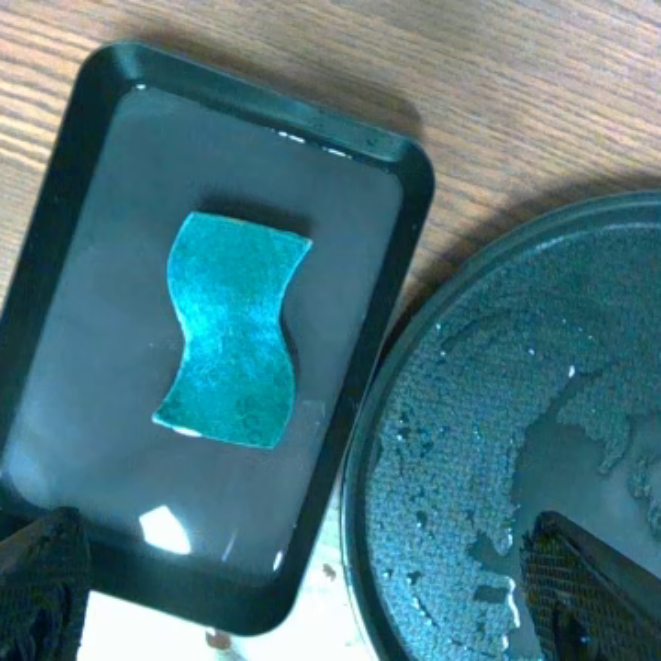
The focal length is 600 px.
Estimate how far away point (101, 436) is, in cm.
33.8
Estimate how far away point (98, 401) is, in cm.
33.6
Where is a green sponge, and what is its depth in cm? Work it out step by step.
Pixel: (235, 257)
Edges: (219, 439), (242, 222)
Apparent size = sqrt((242 - 219)**2 + (439 - 222)**2) = 218 px
Real size ~ 11.3 cm
Distance from the camera = focal length * real size / apparent size = 600 * 11.3 / 218 = 31.1 cm
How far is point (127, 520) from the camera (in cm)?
34.1
